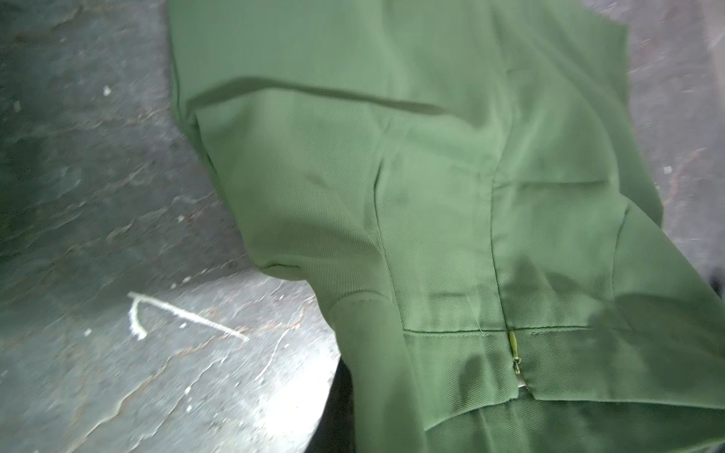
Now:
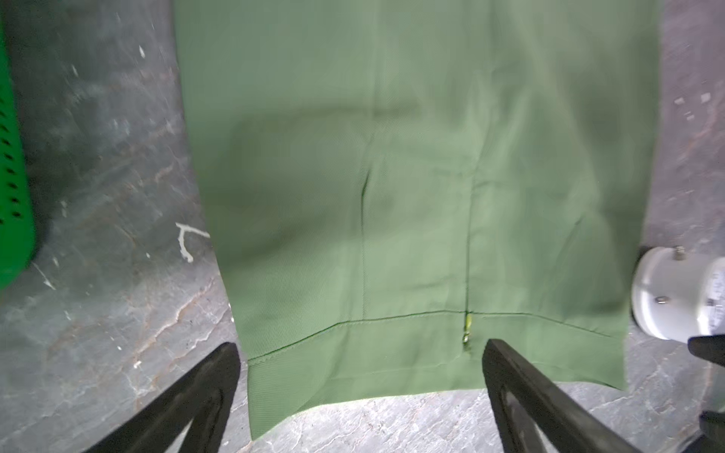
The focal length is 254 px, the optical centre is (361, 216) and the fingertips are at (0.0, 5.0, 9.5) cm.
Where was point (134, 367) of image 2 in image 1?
out of view
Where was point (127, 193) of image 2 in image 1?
[68, 255]
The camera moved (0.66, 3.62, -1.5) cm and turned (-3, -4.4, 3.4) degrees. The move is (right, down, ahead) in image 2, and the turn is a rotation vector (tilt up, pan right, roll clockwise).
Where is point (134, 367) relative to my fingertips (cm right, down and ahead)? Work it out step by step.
Match in image 1: out of view, so can't triangulate
Depth ≈ 16.3 cm
Right of the camera ≈ -14.6 cm
Down from the camera ≈ 9.1 cm
From the fingertips = (right, down, depth) − fingertips = (-14.6, 9.1, 16.3) − (0.0, 5.0, 9.5) = (-14.6, 4.1, 6.8) cm
Would the fingertips close on that exact spot? no
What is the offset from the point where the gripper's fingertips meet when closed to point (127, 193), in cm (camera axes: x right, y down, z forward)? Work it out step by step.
Match in image 1: (68, 255)
Lens distortion: small
Corrected for the turn = (68, 255) rotated by (3, 4.4, -3.4) degrees = (114, 254)
Disparity in y = 254 − 193 = 61 px
Pixels from centre = 254 − 216 = 38 px
Depth = (focal length × move down − pixels from centre × move ahead) ÷ disparity = (254 × 3.62 − 38 × (-1.5)) ÷ 61 = (919.48 − (-57)) ÷ 61 = 976.48 ÷ 61 = 16.0 cm
Right of the camera ≈ -14.9 cm
Down from the camera ≈ -1.4 cm
From the fingertips = (right, down, depth) − fingertips = (-14.9, -1.4, 16.0) − (0.0, 5.0, 9.5) = (-14.9, -6.4, 6.5) cm
Would the fingertips close on that exact spot? no
